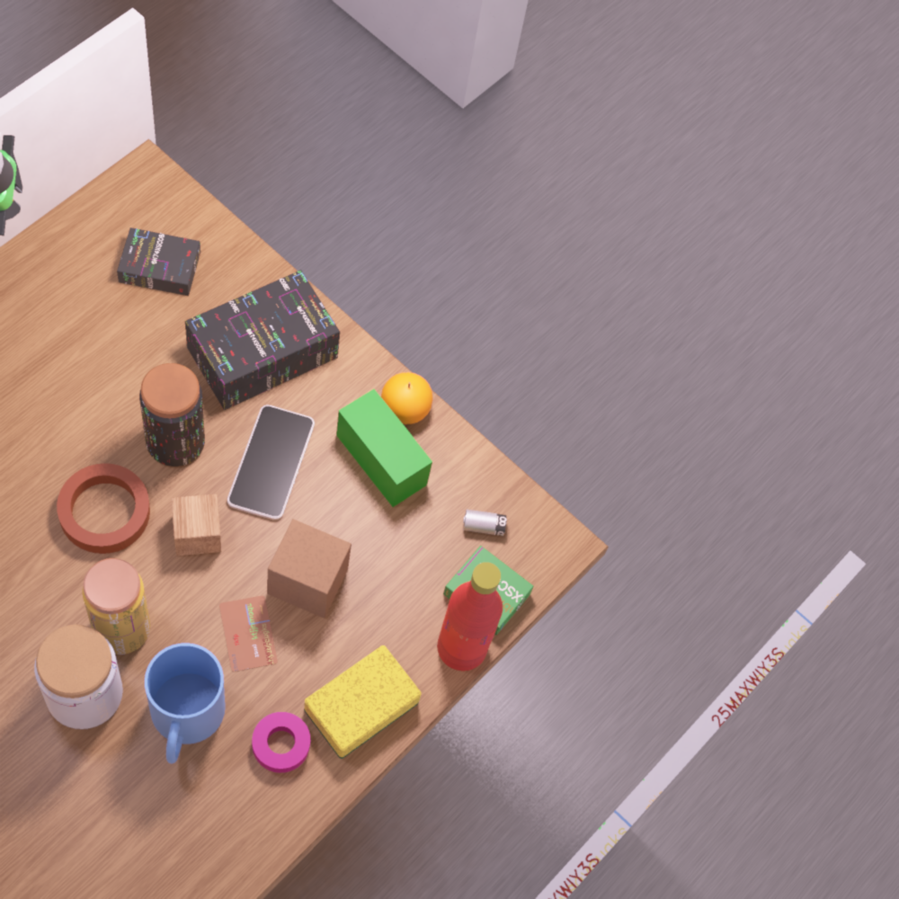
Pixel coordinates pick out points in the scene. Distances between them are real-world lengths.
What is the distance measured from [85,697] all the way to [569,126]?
1904 mm

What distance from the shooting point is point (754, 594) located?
2857 millimetres

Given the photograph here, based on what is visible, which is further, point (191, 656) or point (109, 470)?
point (109, 470)

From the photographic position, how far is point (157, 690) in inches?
72.47

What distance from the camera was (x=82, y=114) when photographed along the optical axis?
6.608ft

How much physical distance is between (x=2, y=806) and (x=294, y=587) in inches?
15.74

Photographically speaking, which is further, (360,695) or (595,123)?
(595,123)

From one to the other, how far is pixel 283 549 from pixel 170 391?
8.82 inches

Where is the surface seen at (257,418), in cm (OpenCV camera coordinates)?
(-23.9, -3.9, 200.2)

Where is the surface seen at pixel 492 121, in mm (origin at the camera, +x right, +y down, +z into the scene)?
(86, -662, 3251)

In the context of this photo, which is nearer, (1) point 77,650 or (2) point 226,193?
(1) point 77,650

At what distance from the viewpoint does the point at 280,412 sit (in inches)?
79.06

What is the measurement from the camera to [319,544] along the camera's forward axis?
185.7 centimetres

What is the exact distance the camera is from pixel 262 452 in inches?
78.00

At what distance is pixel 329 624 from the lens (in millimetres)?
1902

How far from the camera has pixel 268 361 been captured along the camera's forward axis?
1969 mm

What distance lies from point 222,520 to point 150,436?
134 mm
